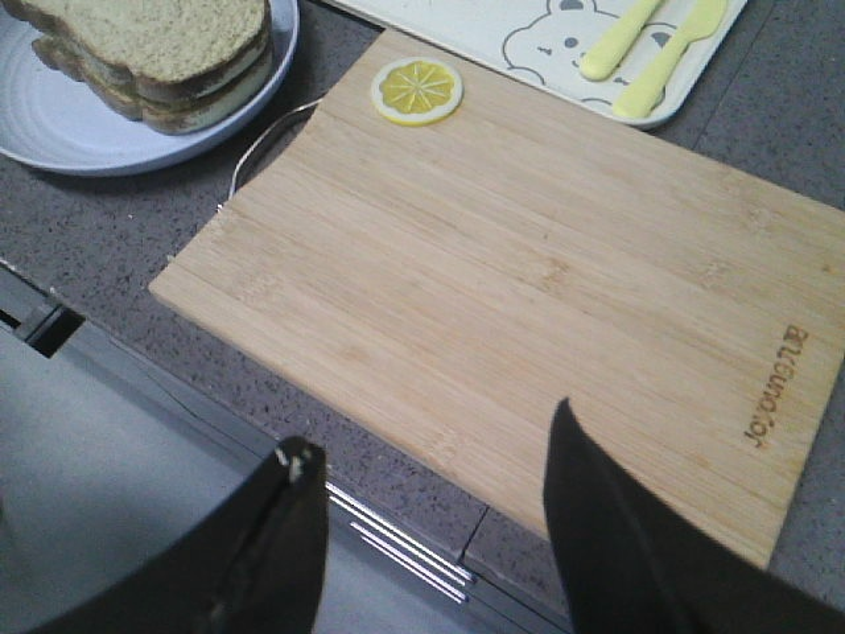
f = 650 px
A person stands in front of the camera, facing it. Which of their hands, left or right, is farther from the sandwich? left
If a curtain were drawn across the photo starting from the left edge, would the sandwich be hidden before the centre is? yes
